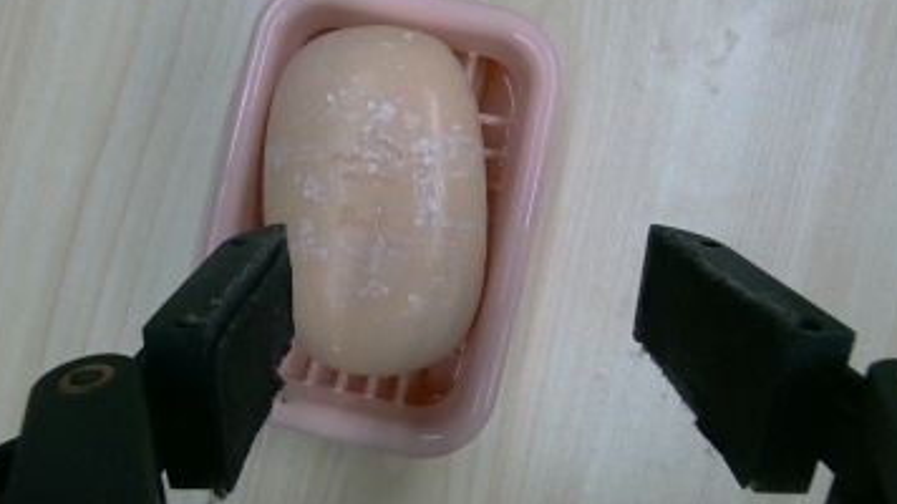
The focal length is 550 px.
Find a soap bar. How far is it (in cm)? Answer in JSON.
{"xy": [376, 154], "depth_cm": 13.2}
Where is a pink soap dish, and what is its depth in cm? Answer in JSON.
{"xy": [411, 414], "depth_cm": 15.0}
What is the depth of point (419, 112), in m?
0.132
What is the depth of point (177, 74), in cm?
18.0
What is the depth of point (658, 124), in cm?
17.4
